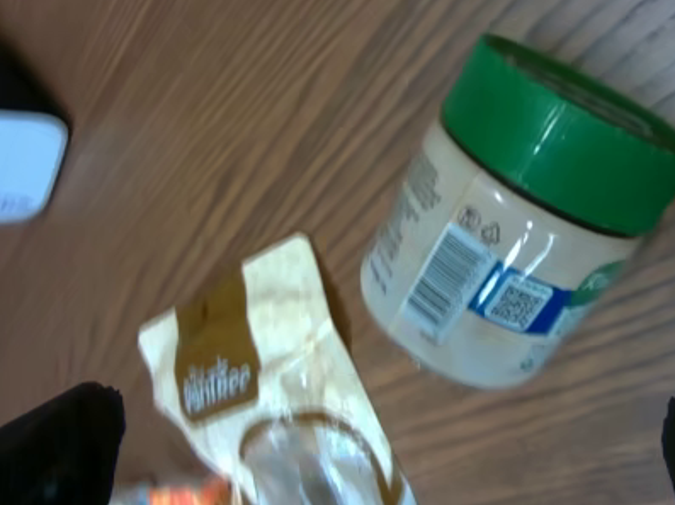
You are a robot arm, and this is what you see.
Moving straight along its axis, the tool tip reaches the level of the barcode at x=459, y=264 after 5.1 centimetres.
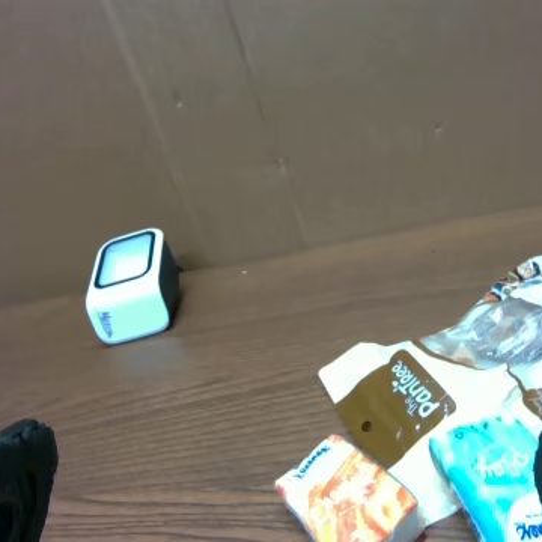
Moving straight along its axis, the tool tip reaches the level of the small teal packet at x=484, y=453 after 11.8 centimetres.
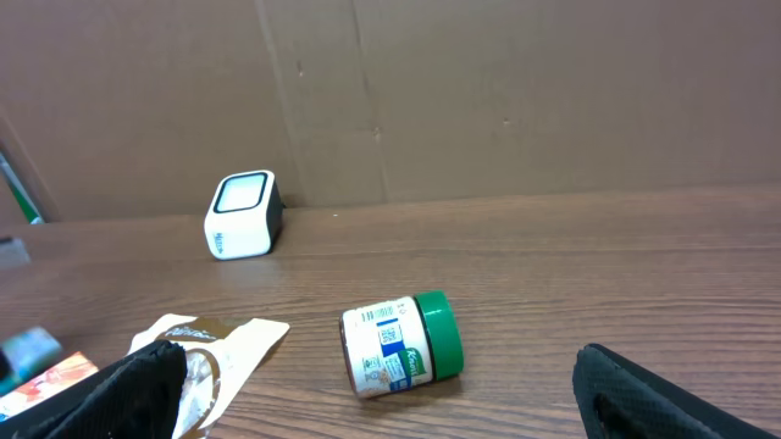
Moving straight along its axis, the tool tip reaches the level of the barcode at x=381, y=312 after 17.0 centimetres.
